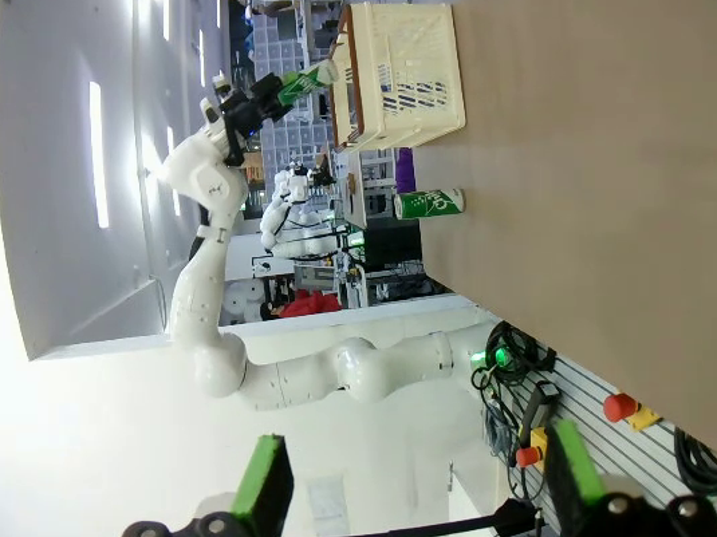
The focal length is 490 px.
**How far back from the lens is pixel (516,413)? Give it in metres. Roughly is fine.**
about 1.03 metres

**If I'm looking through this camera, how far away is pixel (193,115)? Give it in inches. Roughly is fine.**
about 220 inches

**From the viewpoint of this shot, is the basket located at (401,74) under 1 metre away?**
yes

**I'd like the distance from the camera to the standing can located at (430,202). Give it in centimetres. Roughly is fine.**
about 94 centimetres

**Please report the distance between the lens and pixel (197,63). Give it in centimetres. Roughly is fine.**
about 585 centimetres

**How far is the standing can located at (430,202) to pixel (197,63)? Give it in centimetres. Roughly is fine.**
about 602 centimetres

